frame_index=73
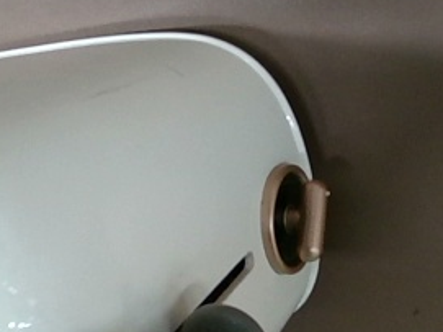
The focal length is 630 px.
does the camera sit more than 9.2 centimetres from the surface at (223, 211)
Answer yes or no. Yes
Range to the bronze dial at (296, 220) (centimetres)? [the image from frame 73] Maybe 22.7 centimetres.
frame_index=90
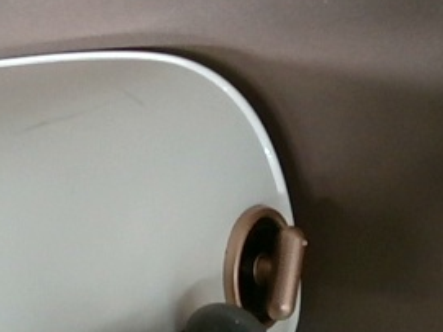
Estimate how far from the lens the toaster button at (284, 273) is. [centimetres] Looks like 20.1 centimetres.
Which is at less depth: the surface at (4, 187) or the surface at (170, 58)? The surface at (4, 187) is the nearer one.
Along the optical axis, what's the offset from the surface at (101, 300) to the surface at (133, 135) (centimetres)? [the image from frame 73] It's 3.3 centimetres farther away.
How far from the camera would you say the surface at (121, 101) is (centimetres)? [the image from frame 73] I'd estimate 19.1 centimetres.
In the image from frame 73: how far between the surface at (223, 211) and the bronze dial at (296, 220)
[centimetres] About 4.4 centimetres.
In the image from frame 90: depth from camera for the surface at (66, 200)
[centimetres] It's 15.3 centimetres away.
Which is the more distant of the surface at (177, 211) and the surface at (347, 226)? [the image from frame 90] My answer is the surface at (347, 226).
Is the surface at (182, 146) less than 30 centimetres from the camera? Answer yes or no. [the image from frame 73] Yes
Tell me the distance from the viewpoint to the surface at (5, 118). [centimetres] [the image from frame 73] Looks like 17.3 centimetres.
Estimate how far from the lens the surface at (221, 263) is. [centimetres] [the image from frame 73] Somewhere near 18.9 centimetres.
